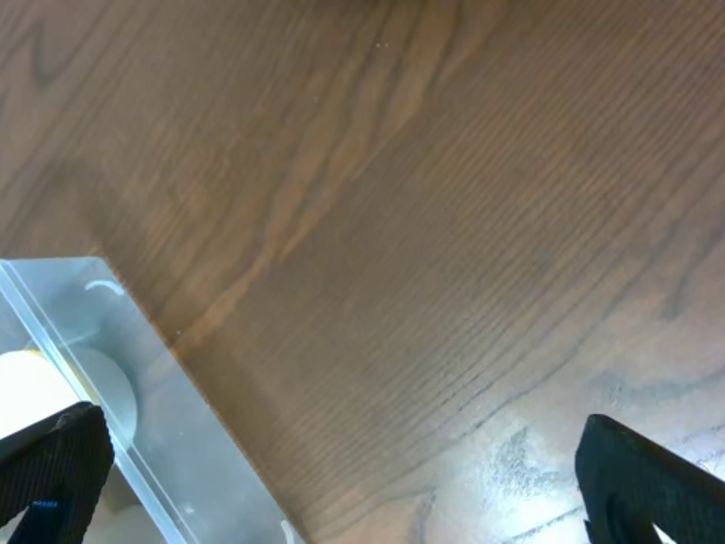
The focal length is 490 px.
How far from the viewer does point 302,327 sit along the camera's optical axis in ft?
1.102

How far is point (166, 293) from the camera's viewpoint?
1.216ft

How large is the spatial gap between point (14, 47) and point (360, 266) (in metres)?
0.350

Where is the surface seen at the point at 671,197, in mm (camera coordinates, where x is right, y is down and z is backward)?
(158, -38, -257)

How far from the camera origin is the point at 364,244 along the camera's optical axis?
31.4 centimetres

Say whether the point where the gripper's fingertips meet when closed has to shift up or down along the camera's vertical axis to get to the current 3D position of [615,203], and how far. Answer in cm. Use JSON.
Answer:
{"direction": "up", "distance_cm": 7.1}

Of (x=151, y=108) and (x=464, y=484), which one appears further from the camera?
(x=151, y=108)

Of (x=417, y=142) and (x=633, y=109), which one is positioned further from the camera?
(x=417, y=142)

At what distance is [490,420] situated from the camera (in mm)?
302

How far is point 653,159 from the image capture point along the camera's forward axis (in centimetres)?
25.8

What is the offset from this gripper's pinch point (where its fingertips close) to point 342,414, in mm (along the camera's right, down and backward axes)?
(-9, 63, -240)

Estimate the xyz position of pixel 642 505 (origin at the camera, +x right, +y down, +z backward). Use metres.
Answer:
(0.043, 0.036, -0.077)

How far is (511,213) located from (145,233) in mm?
267

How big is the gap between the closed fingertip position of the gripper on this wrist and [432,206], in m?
0.220

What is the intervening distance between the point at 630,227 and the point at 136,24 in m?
0.356

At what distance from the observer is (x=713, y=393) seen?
262 millimetres

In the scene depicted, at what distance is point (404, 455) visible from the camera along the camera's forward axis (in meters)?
0.323

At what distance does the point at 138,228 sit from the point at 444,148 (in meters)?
0.240

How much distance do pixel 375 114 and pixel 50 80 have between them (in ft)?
0.917

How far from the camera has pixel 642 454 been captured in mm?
76

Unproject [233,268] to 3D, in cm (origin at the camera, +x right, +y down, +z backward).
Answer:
(-9.3, -0.3, -34.8)

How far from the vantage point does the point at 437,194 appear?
0.968ft

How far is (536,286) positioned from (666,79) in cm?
12.2

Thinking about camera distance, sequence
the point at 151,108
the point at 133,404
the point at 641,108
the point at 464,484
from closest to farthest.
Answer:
the point at 641,108, the point at 464,484, the point at 151,108, the point at 133,404

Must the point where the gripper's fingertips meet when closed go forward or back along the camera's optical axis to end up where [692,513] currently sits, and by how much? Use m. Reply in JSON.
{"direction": "back", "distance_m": 0.029}

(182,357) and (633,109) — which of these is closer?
(633,109)

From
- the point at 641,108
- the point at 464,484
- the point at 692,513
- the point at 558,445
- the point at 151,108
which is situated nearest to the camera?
the point at 692,513
